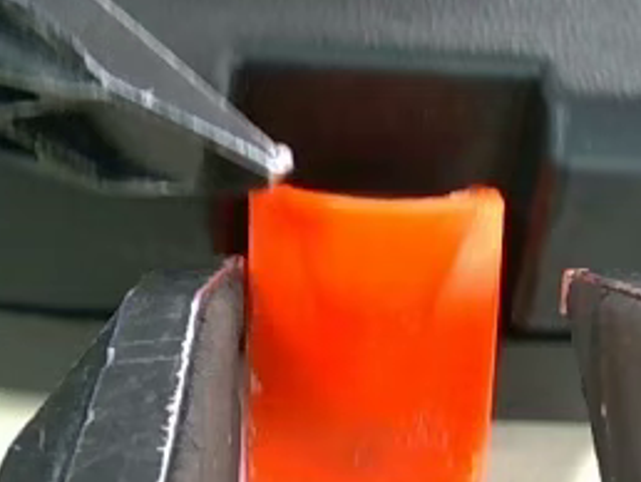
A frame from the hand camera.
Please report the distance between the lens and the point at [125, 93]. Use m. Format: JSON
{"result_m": 0.089}
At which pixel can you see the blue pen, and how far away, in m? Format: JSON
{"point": null, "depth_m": null}
